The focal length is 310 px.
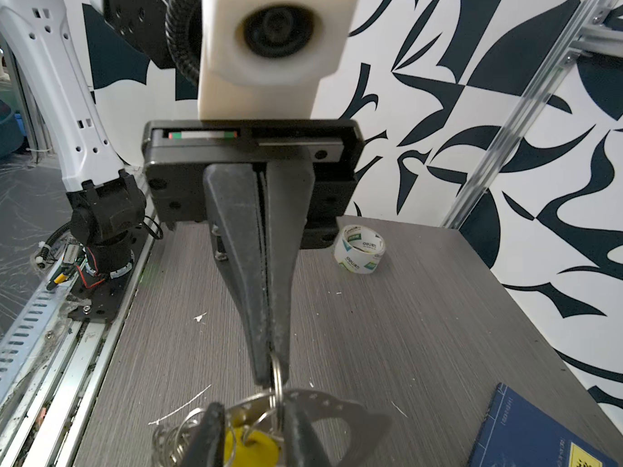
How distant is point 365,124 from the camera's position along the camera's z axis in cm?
72.0

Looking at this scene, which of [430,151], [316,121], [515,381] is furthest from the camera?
[430,151]

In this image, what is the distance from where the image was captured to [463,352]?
0.533 metres

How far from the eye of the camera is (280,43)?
0.085 metres

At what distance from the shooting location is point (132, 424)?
0.296m

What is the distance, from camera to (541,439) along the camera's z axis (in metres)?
0.439

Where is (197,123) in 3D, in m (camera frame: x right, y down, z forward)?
(-0.053, -0.047, 0.134)

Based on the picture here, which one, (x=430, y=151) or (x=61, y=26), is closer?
(x=61, y=26)

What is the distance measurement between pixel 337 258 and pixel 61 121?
1.576 feet

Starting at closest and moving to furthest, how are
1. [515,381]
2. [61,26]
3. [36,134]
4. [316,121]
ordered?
1. [316,121]
2. [61,26]
3. [515,381]
4. [36,134]

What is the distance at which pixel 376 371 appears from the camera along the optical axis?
45.0cm

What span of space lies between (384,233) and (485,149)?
12.11 inches

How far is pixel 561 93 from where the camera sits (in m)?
0.708

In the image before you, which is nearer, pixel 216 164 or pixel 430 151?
pixel 216 164

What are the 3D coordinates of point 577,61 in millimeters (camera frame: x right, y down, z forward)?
(489, -303, 690)

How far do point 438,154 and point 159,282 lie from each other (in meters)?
0.684

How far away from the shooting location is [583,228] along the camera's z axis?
2.084 feet

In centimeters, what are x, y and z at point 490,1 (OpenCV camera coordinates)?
(31.2, -39.0, 63.1)

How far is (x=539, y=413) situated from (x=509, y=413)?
0.046 metres

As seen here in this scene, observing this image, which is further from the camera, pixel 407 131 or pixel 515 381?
pixel 407 131

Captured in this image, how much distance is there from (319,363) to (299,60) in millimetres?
402

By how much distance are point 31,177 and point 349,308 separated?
66.4cm

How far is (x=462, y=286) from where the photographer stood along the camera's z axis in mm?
673
